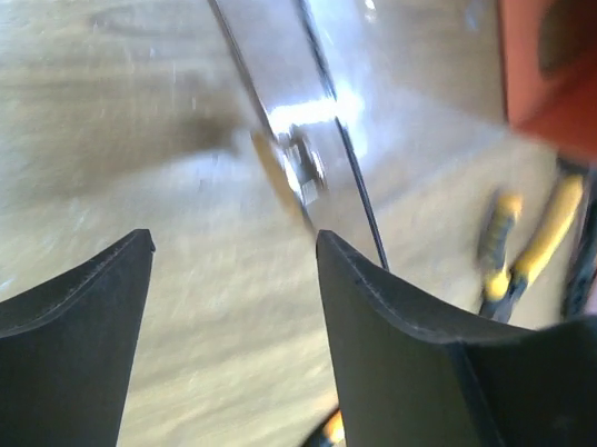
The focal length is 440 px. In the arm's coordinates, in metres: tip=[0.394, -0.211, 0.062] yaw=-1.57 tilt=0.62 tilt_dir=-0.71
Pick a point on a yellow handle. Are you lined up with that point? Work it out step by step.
Yellow handle: pixel (558, 218)
Where the gripper would land if lowered straight down: (193, 191)
Gap right in the picture ≈ 0.260 m
Gap up in the picture ≈ -0.067 m
Picture right, in the arm's axes = (cos(yaw), sin(yaw)) = (cos(-1.57), sin(-1.57)) = (0.001, -1.000)
Picture up, in the arm's axes = (-sin(yaw), cos(yaw)) = (1.000, 0.001)
Move = gap right × picture right + gap up × picture up = 0.260 × (0.001, -1.000) + (-0.067) × (1.000, 0.001) = (-0.067, -0.260) m
Target = tip + move = (0.394, -0.211) + (-0.067, -0.260) = (0.327, -0.471) m
Distance to move = √((-0.067)² + (-0.260)²) = 0.268 m
Lined up (within 0.02 m)? 0.268 ≥ 0.02, so no
